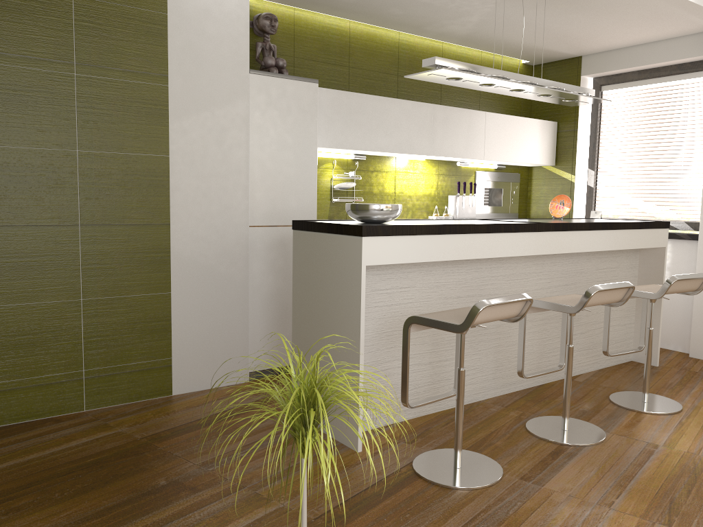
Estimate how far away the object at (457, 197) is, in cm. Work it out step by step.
Endpoints: (459, 181), (456, 218)
True span: about 33.7 cm
Apparent span = sqrt((459 - 456)^2 + (218 - 181)^2) = 37 px
Focal length: about 610 px
Depth = focal length * true span / apparent span = 610 * 33.7 / 37 = 555.6 cm
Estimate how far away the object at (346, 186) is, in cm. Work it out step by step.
Endpoints: (333, 187), (355, 185)
True span: about 17.9 cm
Apparent span = sqrt((355 - 333)^2 + (187 - 185)^2) = 22 px
Depth = focal length * true span / apparent span = 610 * 17.9 / 22 = 496.3 cm
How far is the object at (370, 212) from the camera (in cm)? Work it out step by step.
Endpoints: (345, 211), (401, 212)
True span: about 30.8 cm
Apparent span = sqrt((401 - 345)^2 + (212 - 211)^2) = 56 px
Depth = focal length * true span / apparent span = 610 * 30.8 / 56 = 335.5 cm
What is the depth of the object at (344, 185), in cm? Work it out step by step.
Endpoints: (333, 185), (355, 185)
True span: about 18.2 cm
Apparent span = 355 - 333 = 22 px
Depth = focal length * true span / apparent span = 610 * 18.2 / 22 = 504.6 cm
